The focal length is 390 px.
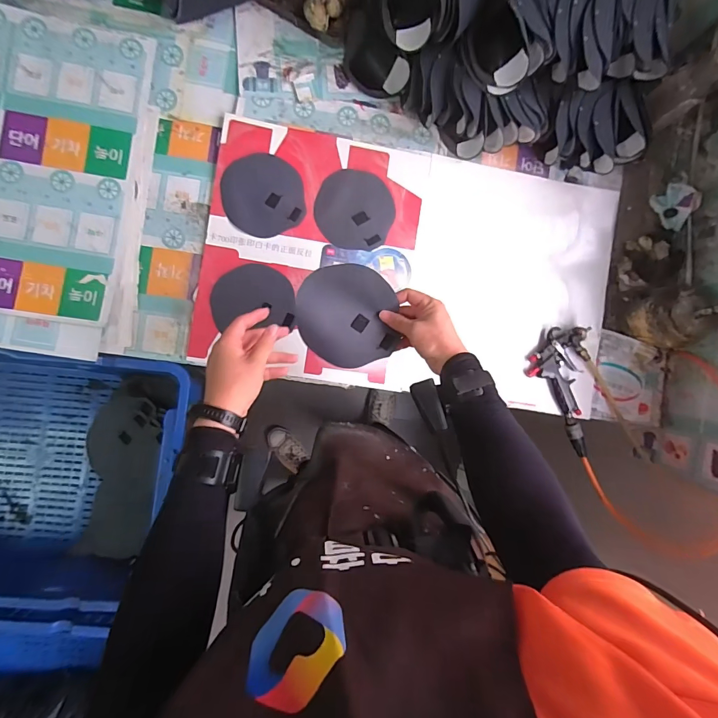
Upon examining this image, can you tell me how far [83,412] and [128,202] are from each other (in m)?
0.465

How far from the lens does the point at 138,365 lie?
72.1 centimetres

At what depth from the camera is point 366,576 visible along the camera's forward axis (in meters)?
0.312

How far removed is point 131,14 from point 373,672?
108.0cm

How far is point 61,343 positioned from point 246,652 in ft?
2.164

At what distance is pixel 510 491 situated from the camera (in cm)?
45.4

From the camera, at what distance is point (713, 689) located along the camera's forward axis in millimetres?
201

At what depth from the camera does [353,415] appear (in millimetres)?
1599

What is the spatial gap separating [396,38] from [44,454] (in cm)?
107.0

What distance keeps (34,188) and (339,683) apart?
35.64 inches

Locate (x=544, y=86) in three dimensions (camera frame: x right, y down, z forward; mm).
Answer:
(335, -494, 711)

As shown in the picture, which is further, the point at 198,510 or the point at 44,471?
the point at 44,471

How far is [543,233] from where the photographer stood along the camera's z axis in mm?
799

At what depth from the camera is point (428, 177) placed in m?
0.791

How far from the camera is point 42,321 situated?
2.290ft

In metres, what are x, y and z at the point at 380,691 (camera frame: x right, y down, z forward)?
(0.013, 0.193, 0.227)

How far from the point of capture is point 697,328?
70.5 cm

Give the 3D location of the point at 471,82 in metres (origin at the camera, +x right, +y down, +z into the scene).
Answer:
(0.199, -0.488, 0.693)

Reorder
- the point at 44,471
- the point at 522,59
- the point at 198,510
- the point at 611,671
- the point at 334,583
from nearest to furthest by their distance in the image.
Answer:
1. the point at 611,671
2. the point at 334,583
3. the point at 198,510
4. the point at 522,59
5. the point at 44,471

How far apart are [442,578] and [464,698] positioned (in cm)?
8.9

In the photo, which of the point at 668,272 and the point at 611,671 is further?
the point at 668,272

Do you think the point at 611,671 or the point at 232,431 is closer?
the point at 611,671

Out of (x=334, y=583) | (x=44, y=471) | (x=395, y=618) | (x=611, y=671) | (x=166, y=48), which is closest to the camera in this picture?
(x=611, y=671)
